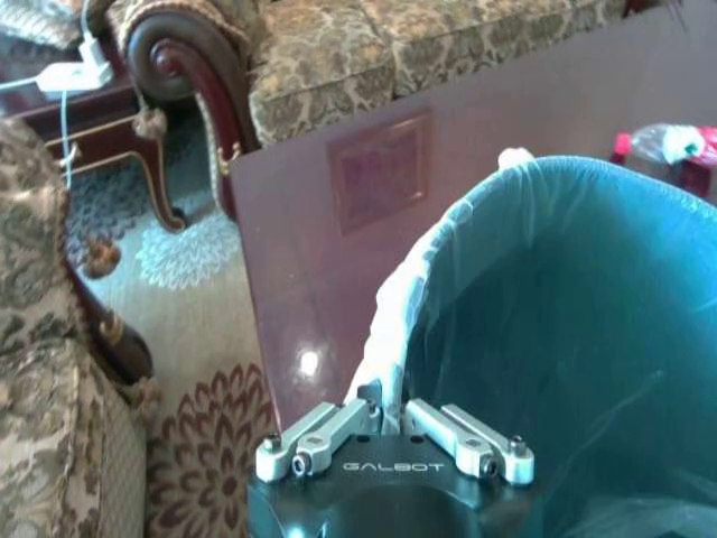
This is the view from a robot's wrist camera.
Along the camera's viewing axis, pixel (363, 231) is 73.1 cm out.
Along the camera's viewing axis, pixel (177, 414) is 110.8 cm out.
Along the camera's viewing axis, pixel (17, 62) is 131.8 cm out.
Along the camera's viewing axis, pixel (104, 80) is 114.3 cm out.
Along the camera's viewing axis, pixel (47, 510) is 56.5 cm out.
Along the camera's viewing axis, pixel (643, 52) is 102.7 cm out.
